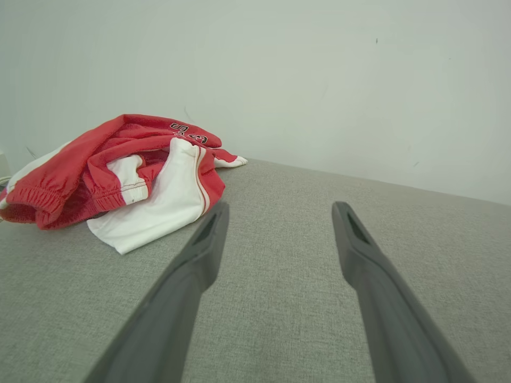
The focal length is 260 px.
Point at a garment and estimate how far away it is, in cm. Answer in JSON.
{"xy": [146, 160], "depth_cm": 27.8}
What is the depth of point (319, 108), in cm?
57.8
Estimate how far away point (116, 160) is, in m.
0.255
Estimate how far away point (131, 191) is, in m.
0.241
